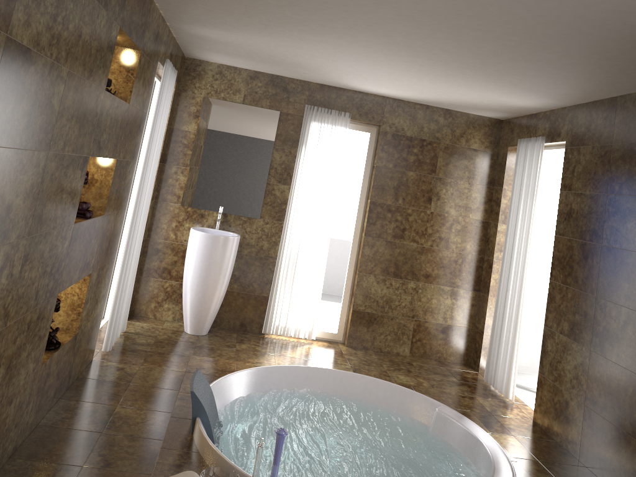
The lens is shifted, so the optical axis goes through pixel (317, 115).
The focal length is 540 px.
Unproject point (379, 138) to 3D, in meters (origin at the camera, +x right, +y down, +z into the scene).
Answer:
(0.63, 0.24, 5.49)

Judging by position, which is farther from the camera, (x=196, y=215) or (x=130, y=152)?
(x=196, y=215)

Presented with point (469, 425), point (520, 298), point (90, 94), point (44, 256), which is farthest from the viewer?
point (520, 298)

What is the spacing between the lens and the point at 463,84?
440 cm

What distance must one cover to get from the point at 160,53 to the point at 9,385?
95.6 inches

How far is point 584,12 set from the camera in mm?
2518

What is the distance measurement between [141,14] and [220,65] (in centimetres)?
202

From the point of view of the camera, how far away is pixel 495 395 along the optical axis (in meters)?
4.58

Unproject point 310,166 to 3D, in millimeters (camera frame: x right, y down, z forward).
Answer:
(-71, 512, 5311)

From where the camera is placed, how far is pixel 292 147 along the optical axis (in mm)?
5351

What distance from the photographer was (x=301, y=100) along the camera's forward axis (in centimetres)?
541

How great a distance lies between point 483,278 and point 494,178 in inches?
40.0

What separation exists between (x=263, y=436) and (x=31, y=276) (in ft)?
5.11

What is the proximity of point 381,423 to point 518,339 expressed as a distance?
1675mm

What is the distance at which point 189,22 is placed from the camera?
3.97 meters

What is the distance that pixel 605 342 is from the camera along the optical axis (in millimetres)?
3539

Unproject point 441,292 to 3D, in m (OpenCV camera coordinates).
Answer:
(1.24, 1.78, 5.38)

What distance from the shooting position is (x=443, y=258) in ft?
17.8

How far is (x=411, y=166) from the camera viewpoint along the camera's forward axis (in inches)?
216

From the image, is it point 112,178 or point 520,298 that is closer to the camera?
point 112,178

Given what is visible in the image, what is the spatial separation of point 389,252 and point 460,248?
74cm

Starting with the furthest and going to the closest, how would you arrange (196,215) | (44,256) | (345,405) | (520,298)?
(196,215) → (520,298) → (345,405) → (44,256)
